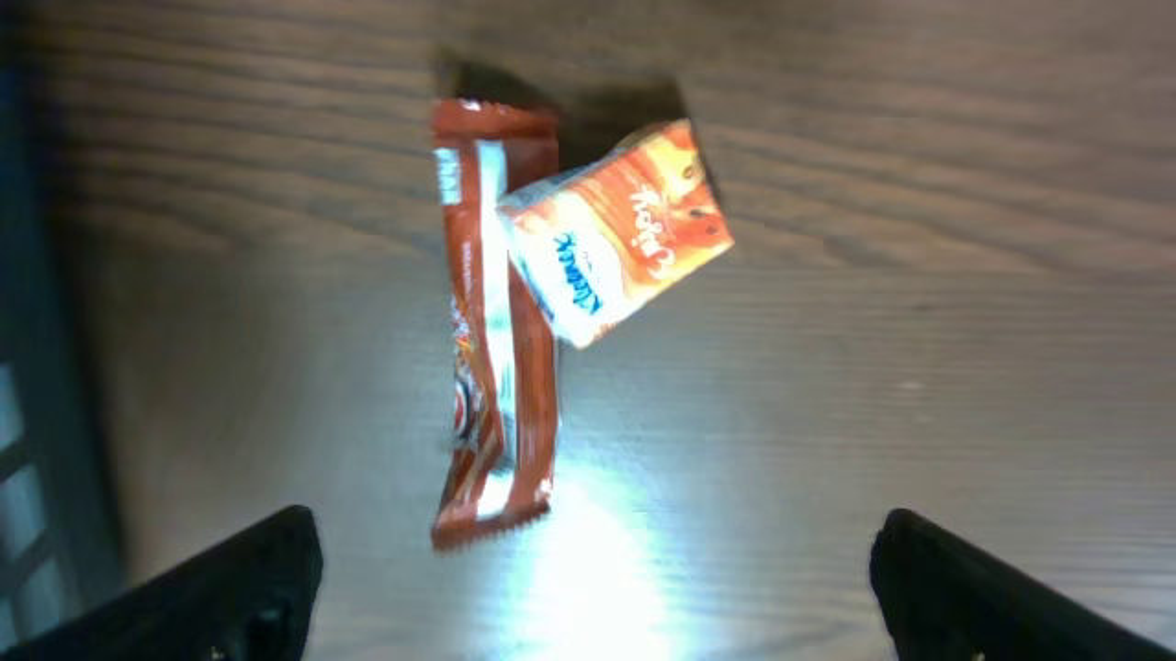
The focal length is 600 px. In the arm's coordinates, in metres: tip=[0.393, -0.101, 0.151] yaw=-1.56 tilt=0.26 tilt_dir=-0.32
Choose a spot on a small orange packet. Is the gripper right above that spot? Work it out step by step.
Small orange packet: at (614, 226)
Spot straight below the gripper: (559, 346)
Gap right in the picture ≈ 0.017 m
Gap up in the picture ≈ 0.045 m
Picture right, in the arm's axes = (cos(yaw), sin(yaw)) = (cos(-1.56), sin(-1.56)) = (0.011, -1.000)
Picture up, in the arm's axes = (-sin(yaw), cos(yaw)) = (1.000, 0.011)
Move = gap right * picture right + gap up * picture up = 0.017 * (0.011, -1.000) + 0.045 * (1.000, 0.011) = (0.045, -0.017) m
Target = tip + move = (0.393, -0.101) + (0.045, -0.017) = (0.438, -0.118) m
Length of the move = sqrt(0.045^2 + (-0.017)^2) = 0.048 m
Lined up (within 0.02 m)? 0.048 >= 0.02, so no
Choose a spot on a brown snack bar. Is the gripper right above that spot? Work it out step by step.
Brown snack bar: at (497, 149)
Spot straight below the gripper: (559, 346)
Gap right in the picture ≈ -0.021 m
Gap up in the picture ≈ 0.070 m
Picture right, in the arm's axes = (cos(yaw), sin(yaw)) = (cos(-1.56), sin(-1.56)) = (0.011, -1.000)
Picture up, in the arm's axes = (-sin(yaw), cos(yaw)) = (1.000, 0.011)
Move = gap right * picture right + gap up * picture up = -0.021 * (0.011, -1.000) + 0.070 * (1.000, 0.011) = (0.070, 0.022) m
Target = tip + move = (0.393, -0.101) + (0.070, 0.022) = (0.463, -0.079) m
Length of the move = sqrt(0.070^2 + 0.022^2) = 0.073 m
Lined up (within 0.02 m)? 0.073 >= 0.02, so no
